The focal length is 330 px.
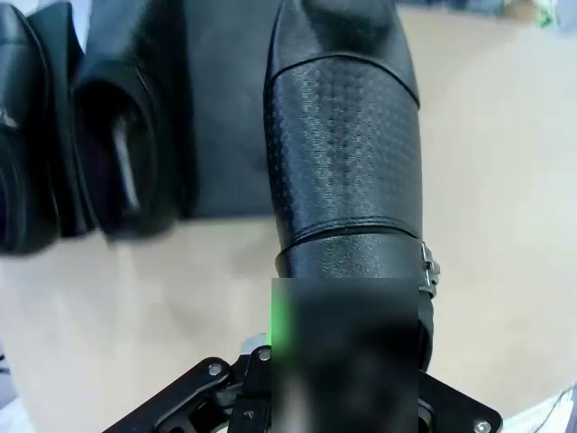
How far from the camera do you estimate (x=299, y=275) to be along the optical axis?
11.3 cm

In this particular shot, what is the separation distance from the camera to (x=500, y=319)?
36.0 centimetres

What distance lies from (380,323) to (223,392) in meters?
0.06

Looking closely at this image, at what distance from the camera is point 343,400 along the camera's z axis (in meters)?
0.08

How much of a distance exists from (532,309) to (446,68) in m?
0.35

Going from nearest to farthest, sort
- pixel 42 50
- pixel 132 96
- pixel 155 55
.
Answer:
pixel 132 96, pixel 155 55, pixel 42 50

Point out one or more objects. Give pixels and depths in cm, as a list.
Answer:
- dark platform [226,116]: 26.5 cm

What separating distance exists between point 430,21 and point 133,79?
1.218 ft

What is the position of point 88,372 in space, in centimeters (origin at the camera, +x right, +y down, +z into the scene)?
(-26.9, 20.1, 34.8)

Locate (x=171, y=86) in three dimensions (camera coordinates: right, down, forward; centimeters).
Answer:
(-9.6, -11.0, 23.9)

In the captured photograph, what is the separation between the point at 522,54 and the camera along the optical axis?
349mm

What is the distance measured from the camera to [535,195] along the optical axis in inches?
14.02

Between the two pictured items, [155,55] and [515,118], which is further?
[515,118]

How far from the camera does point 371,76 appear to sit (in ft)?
0.40

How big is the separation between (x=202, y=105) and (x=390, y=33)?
181 mm

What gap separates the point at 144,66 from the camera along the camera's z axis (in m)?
0.19

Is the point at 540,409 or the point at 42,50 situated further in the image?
the point at 540,409

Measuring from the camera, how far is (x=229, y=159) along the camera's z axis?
274mm
